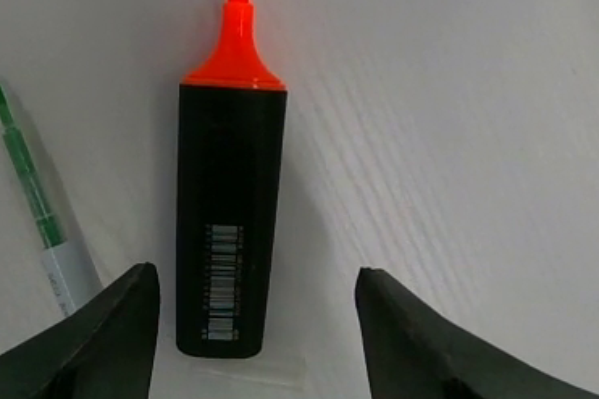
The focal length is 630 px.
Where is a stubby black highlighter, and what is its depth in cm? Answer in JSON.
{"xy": [231, 99], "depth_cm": 15.5}
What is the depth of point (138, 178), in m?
0.172
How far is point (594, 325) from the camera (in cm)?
18.8
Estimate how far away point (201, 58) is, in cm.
16.8
